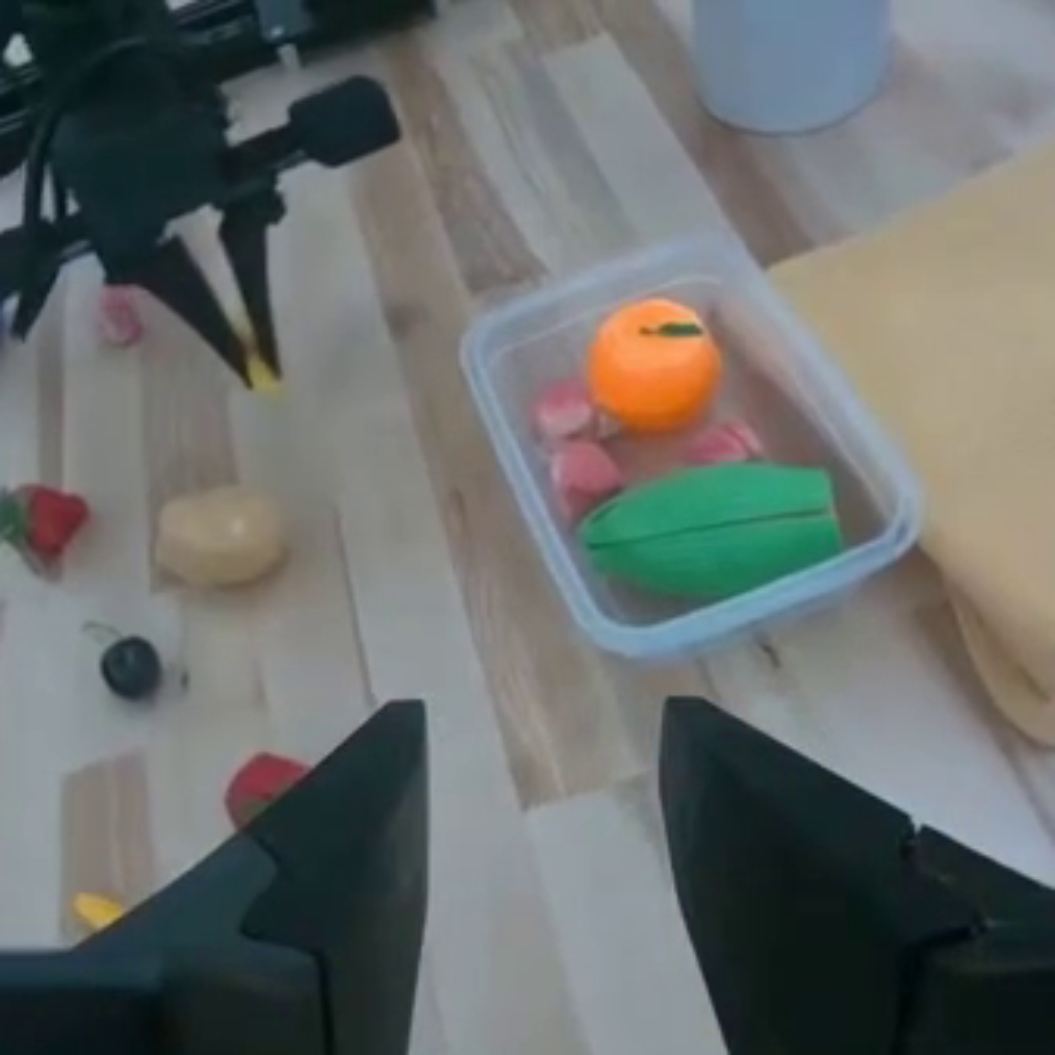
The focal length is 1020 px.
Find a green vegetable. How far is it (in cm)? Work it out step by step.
Pixel: (713, 529)
Edges: (588, 554), (834, 510)
Span in pixels = √((834 − 588)² + (554 − 510)²) = 250 px
Actual span ≈ 8.6 cm
Depth = focal length × actual span ÷ span in pixels = 1020 × 8.6 ÷ 250 = 35.1 cm
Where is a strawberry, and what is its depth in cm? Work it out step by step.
Pixel: (42, 513)
Edges: (37, 485), (37, 569)
Span in pixels = 569 − 485 = 84 px
Actual span ≈ 4.1 cm
Depth = focal length × actual span ÷ span in pixels = 1020 × 4.1 ÷ 84 = 49.8 cm
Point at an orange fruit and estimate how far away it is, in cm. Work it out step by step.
Pixel: (657, 363)
Edges: (588, 365), (719, 365)
Span in pixels = 719 − 588 = 131 px
Actual span ≈ 5.1 cm
Depth = focal length × actual span ÷ span in pixels = 1020 × 5.1 ÷ 131 = 39.7 cm
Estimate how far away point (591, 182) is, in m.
0.533
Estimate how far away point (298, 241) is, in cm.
56.7
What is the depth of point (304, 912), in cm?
6.2
